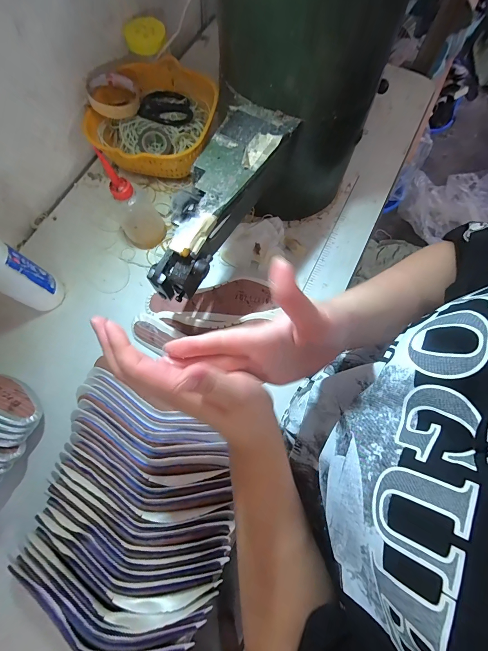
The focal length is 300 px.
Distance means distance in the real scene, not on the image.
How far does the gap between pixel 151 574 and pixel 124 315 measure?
332 mm

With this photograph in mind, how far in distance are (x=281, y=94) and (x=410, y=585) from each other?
0.446m

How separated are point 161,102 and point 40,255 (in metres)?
0.344

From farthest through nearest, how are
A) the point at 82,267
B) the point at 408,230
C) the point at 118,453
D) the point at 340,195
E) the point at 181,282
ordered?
the point at 408,230 > the point at 340,195 > the point at 82,267 > the point at 118,453 > the point at 181,282

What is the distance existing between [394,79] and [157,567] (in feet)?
2.997

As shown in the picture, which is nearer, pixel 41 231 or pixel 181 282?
pixel 181 282

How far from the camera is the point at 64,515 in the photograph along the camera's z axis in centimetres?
34.2

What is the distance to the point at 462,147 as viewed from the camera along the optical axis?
1470 mm

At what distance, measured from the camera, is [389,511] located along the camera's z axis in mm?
187

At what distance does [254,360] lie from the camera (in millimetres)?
244

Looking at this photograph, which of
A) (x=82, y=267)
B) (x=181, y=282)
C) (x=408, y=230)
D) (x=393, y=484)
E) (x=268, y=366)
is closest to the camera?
(x=393, y=484)

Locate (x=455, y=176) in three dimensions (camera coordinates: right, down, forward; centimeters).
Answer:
(98.4, -69.4, 137.6)

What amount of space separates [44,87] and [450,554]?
68.4cm

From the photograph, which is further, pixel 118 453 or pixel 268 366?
pixel 118 453

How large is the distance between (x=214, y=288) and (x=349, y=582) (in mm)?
363

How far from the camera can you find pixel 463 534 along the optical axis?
0.518ft

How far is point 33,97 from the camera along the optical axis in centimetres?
43.1

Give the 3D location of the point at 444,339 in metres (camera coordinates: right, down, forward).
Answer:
(0.147, 0.011, 0.217)

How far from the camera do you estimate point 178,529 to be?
0.326m

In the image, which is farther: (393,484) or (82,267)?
(82,267)

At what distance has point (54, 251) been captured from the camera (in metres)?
0.499

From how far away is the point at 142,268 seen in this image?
0.494m

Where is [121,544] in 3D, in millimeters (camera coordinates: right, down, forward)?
(-136, 243, 328)
